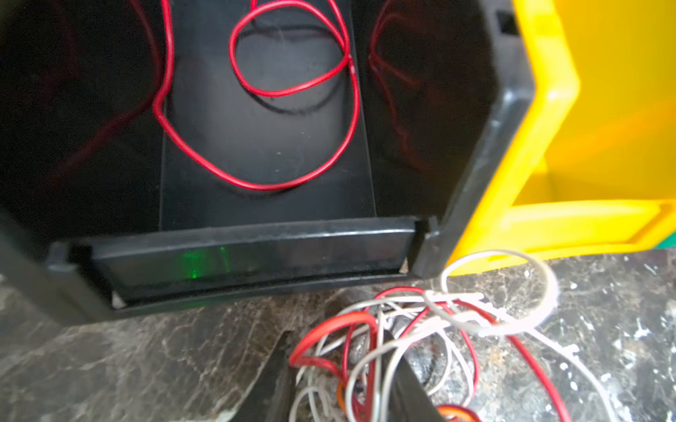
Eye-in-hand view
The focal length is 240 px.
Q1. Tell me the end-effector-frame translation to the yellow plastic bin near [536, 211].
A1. 7.5 centimetres to the right, 4.8 centimetres up and 1.6 centimetres forward

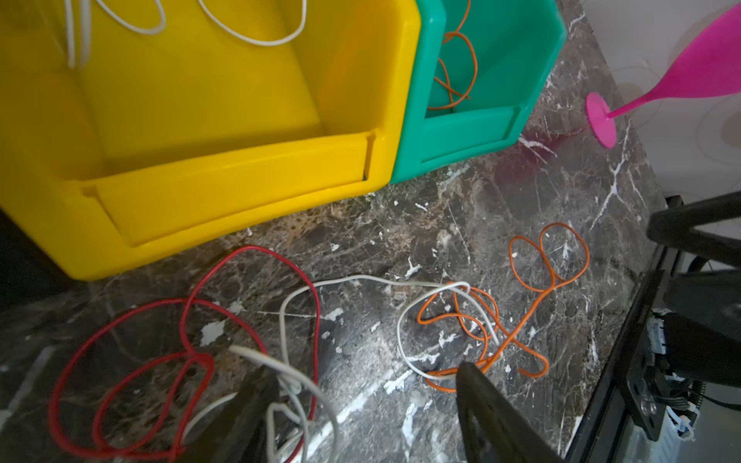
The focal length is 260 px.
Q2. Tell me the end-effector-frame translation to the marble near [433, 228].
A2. 4.6 centimetres to the right, 0.7 centimetres up and 10.0 centimetres forward

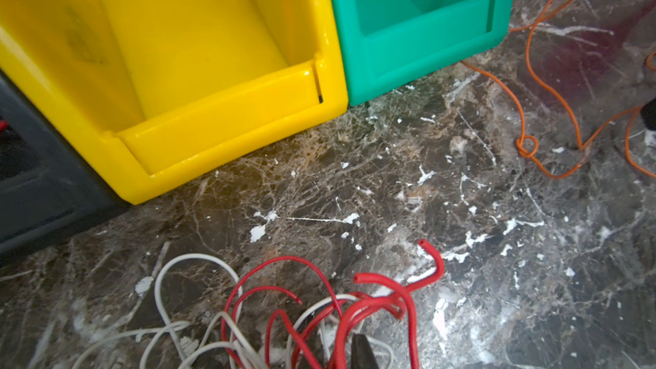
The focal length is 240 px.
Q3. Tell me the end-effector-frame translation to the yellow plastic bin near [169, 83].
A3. 11.0 centimetres to the left, 8.6 centimetres up and 11.7 centimetres forward

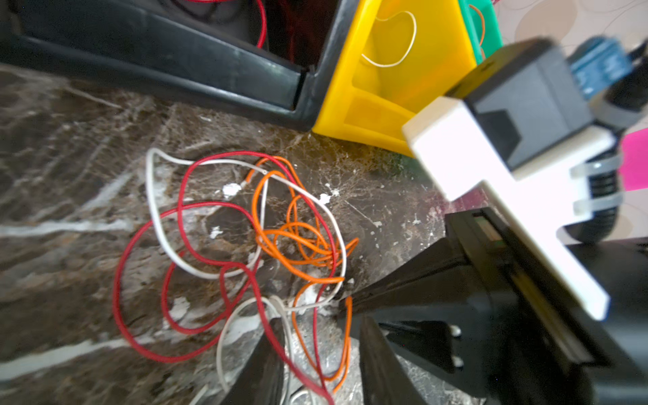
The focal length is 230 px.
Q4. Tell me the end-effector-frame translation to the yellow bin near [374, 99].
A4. 3.3 centimetres to the right, 7.8 centimetres up and 9.0 centimetres forward

